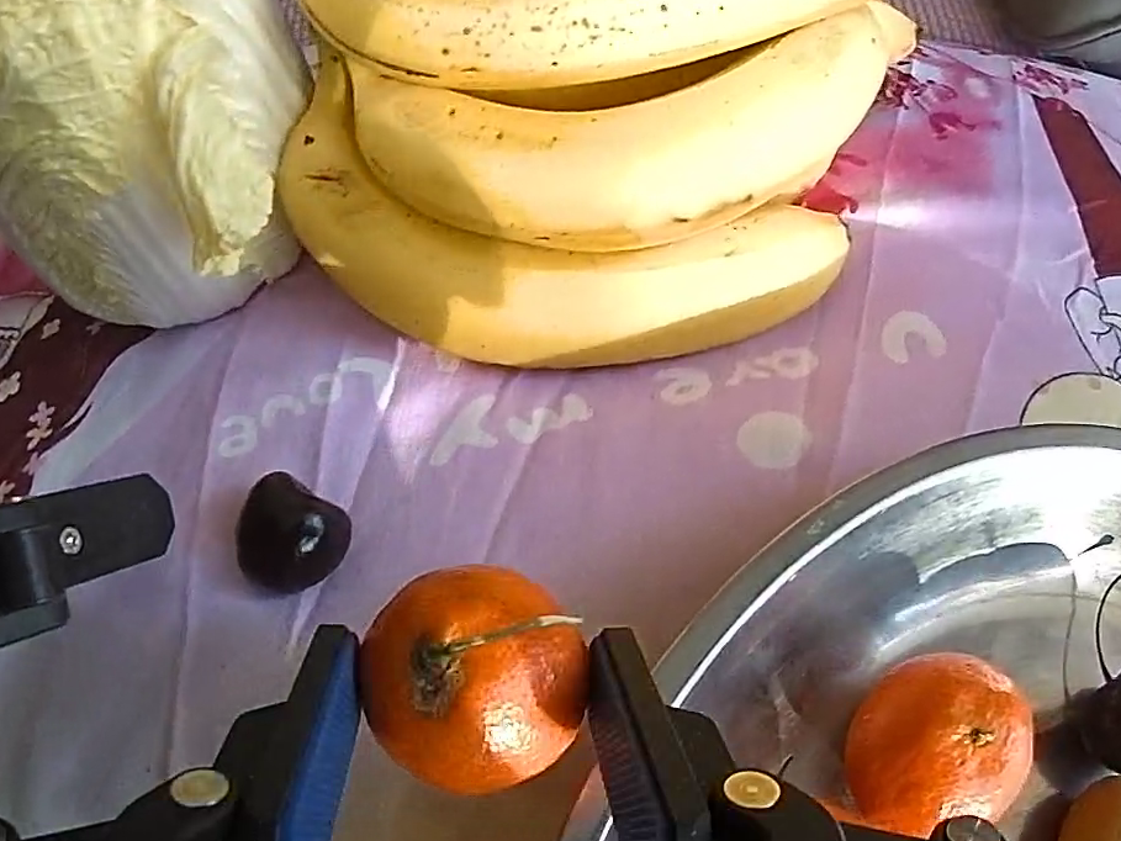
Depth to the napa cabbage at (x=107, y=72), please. 149 millimetres
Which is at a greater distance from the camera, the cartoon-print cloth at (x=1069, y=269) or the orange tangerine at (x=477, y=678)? the cartoon-print cloth
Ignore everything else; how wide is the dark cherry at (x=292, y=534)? 28 millimetres
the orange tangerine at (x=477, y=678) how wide 35 millimetres
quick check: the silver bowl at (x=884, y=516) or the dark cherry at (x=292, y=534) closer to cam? the silver bowl
